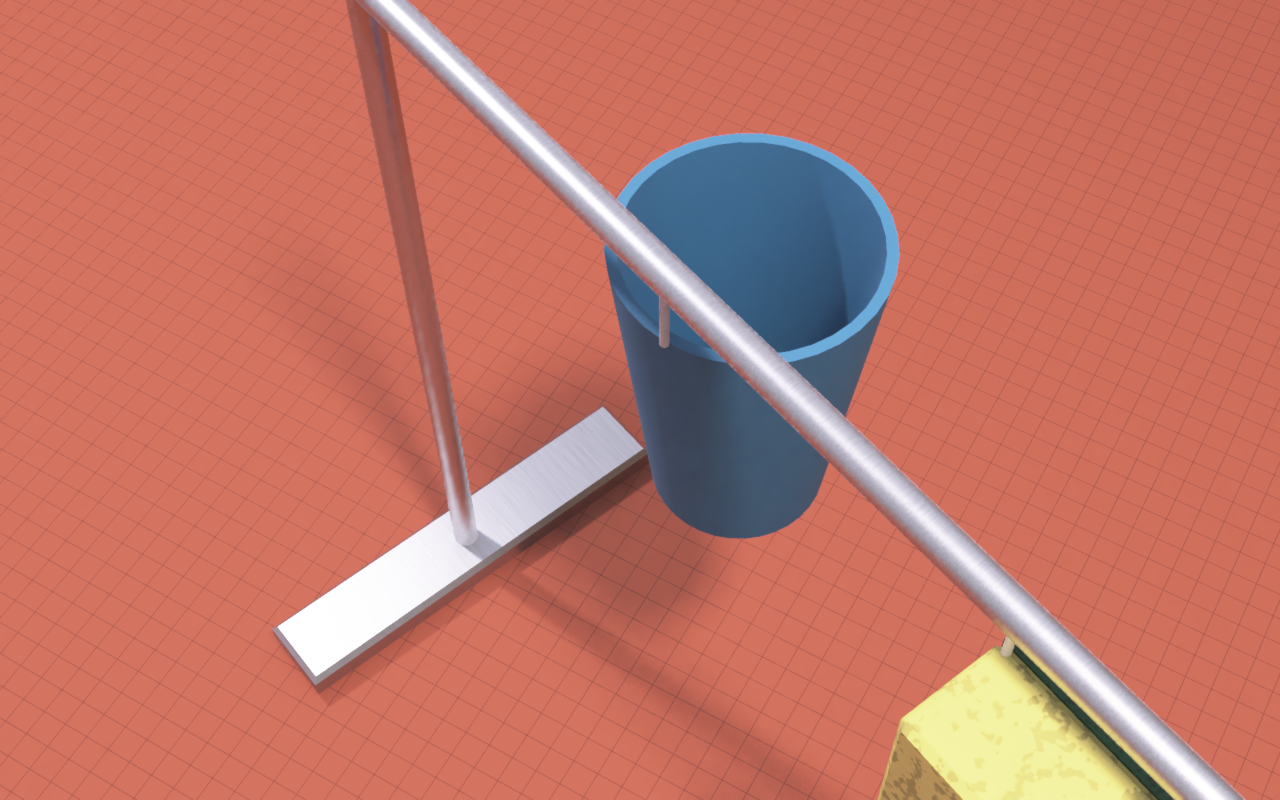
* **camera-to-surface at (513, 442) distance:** 28.7 inches
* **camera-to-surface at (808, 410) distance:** 14.7 inches
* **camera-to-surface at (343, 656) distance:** 26.1 inches
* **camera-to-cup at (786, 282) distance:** 19.3 inches
